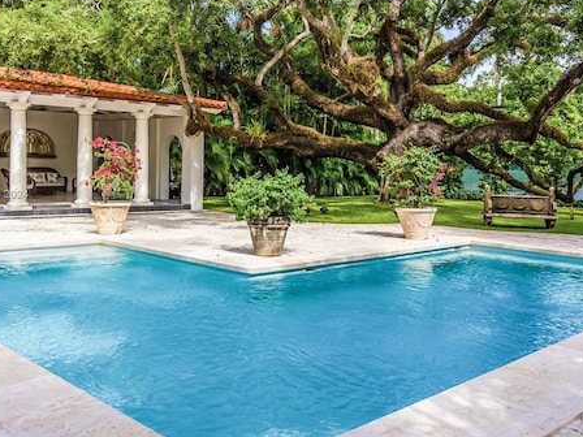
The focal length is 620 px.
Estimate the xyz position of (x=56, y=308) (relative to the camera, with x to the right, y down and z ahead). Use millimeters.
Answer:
(-2989, 1149, 7816)

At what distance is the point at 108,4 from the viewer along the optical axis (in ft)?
49.7

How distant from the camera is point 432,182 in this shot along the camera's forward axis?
14.2 meters

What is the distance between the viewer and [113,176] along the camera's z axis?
13.5m

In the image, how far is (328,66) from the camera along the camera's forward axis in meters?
17.9

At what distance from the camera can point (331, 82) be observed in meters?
27.8

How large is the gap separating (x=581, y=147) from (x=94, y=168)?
17.8 meters

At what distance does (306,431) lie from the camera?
4.52 metres

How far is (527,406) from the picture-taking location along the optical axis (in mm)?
4382

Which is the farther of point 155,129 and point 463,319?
point 155,129

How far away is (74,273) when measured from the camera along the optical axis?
33.2 ft

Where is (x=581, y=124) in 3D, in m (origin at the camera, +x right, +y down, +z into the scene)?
(15.17, -4.96, 32.41)

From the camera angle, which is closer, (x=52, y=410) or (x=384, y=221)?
(x=52, y=410)

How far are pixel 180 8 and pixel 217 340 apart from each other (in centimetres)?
977

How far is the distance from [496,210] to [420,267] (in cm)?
674

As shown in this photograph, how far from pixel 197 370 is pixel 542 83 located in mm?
21123

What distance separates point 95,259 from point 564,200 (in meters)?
22.6

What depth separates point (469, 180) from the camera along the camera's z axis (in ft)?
128

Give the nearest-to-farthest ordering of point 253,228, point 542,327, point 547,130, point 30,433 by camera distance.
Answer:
1. point 30,433
2. point 542,327
3. point 253,228
4. point 547,130

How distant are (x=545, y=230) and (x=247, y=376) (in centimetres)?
1326

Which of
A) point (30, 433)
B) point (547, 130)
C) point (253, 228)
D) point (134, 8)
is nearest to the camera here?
point (30, 433)

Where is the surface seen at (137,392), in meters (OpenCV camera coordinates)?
(-1.28, 1.44, 5.14)

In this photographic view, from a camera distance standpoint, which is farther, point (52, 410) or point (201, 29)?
point (201, 29)
